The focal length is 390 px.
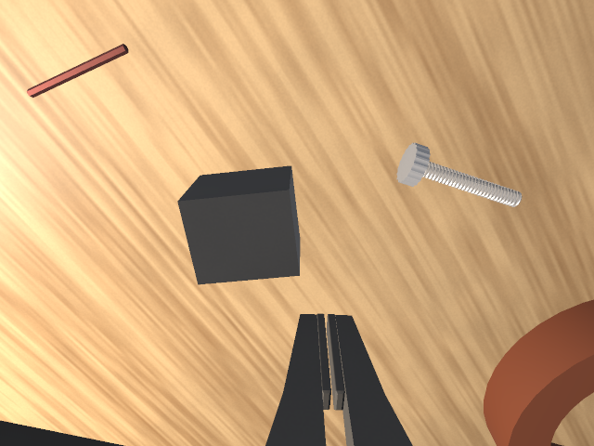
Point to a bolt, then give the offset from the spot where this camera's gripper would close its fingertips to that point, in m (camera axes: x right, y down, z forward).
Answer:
(420, 166), offset (0.032, -0.048, 0.010)

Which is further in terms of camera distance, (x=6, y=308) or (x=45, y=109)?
(x=6, y=308)

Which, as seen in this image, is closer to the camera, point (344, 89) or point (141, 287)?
point (344, 89)

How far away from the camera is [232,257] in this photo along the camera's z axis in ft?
0.41

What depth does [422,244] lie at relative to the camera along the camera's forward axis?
0.505ft

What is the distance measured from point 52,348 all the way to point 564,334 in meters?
0.22

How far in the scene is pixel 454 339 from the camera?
17.2cm

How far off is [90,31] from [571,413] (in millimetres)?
262

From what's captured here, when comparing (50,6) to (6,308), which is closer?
(50,6)

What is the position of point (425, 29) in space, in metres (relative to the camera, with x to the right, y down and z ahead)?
(0.041, -0.062, 0.124)

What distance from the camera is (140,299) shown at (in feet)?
0.54

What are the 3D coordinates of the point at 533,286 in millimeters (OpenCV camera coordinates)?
(98, 26, 161)

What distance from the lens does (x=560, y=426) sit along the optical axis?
7.58 inches

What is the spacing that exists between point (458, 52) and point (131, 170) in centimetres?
12.1

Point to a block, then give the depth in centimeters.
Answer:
[242,225], 12.0 centimeters

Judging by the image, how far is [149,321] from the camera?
17.0cm

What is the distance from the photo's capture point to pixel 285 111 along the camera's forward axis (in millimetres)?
134

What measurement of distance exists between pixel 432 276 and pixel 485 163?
0.162ft

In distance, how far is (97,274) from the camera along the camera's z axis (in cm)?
16.1
